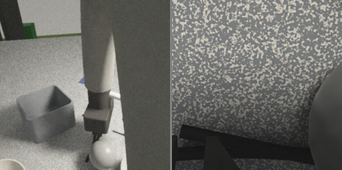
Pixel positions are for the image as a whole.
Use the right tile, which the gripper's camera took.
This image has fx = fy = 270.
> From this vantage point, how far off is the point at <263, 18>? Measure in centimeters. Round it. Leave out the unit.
11
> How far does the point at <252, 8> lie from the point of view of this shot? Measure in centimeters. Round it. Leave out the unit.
11
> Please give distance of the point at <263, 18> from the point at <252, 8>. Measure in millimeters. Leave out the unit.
6
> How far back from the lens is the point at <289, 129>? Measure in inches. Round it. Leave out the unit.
5
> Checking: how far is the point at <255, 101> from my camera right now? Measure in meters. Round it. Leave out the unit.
0.13
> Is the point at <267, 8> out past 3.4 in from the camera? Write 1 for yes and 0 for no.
1
